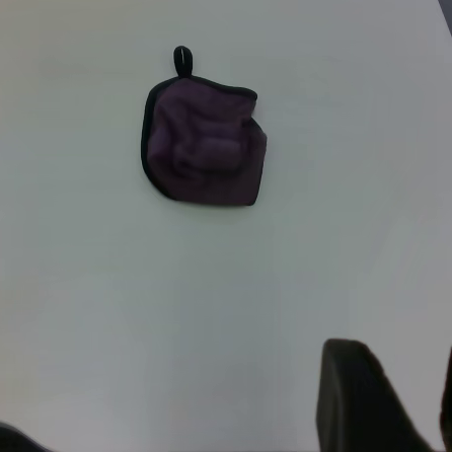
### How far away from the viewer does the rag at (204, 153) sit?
The depth is 55.5 cm.

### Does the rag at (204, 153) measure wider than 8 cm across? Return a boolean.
true

